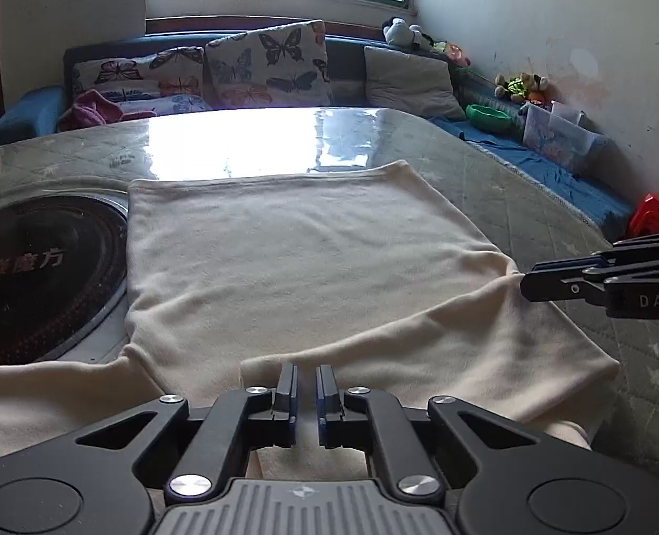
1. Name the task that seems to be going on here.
Folding a garment
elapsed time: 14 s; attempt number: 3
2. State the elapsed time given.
The elapsed time is 14 s.
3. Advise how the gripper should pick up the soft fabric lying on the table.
Pinch it gently by an edge or corner and lift slowly so it doesn't bunch up.
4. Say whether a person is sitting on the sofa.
No, nobody is sitting there.
5. How far is the surface at column 127, row 223 to the surface at column 450, row 288 (millimetres)? Roughly is fine. Just the number.
244
6. How far into the scene is the cream garment at column 303, row 267, counting from the camera (millimetres)? Roughly is fine. Just the number.
260
7. Taking the blue sofa at column 345, row 67 as the closer one, how much farther is the surface at column 372, row 14 (millimetres)? Roughly is fine. Just the number.
587
